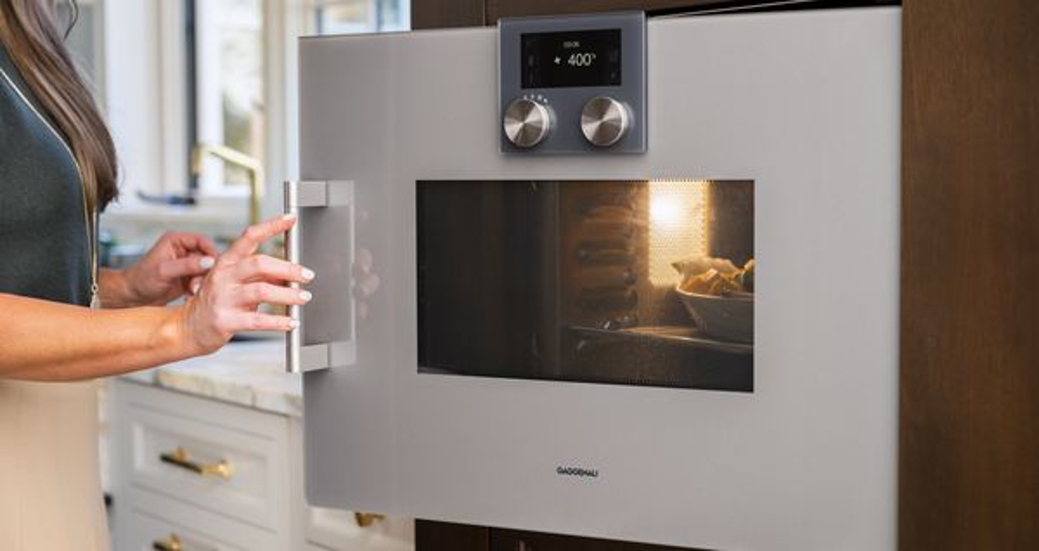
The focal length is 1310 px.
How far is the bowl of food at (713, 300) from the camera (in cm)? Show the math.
Opposite edges: (713, 257), (714, 338)
Physical size ≈ 6.7 cm
Apparent size = sqrt((714 - 713)^2 + (338 - 257)^2) = 81 px
Distance = focal length * physical size / apparent size = 1310 * 6.7 / 81 = 108.4 cm
